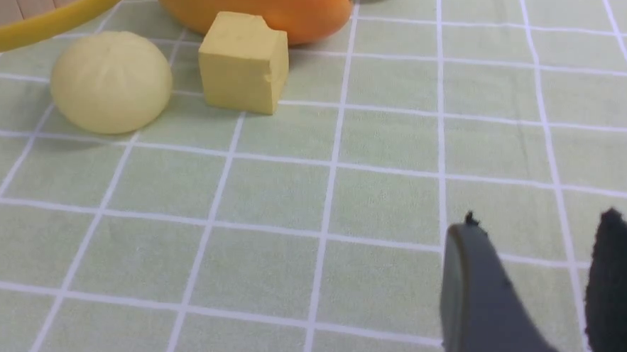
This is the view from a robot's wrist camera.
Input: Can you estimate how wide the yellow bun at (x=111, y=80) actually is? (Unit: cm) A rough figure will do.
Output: 5 cm
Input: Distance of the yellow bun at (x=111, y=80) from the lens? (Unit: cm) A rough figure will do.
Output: 29 cm
